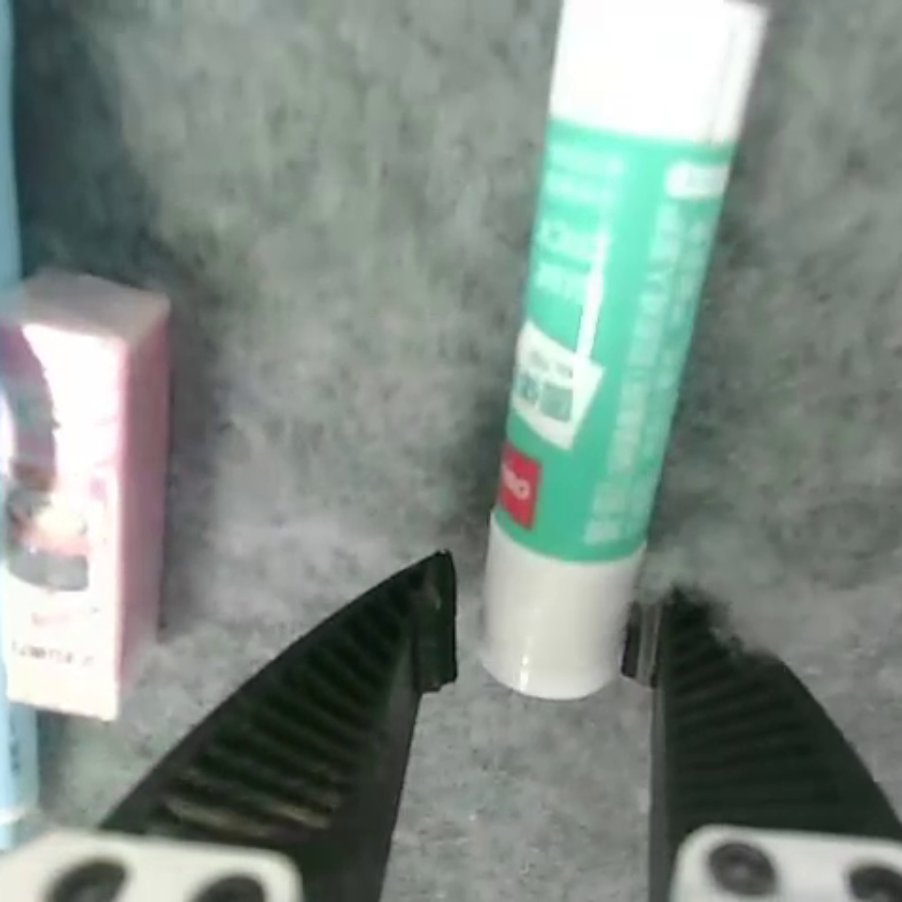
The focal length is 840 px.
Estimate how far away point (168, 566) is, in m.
0.126
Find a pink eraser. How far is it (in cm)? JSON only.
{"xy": [81, 339], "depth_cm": 9.3}
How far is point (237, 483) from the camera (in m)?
0.120
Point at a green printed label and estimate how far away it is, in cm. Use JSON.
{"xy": [628, 205], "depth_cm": 8.6}
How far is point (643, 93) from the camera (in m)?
0.081
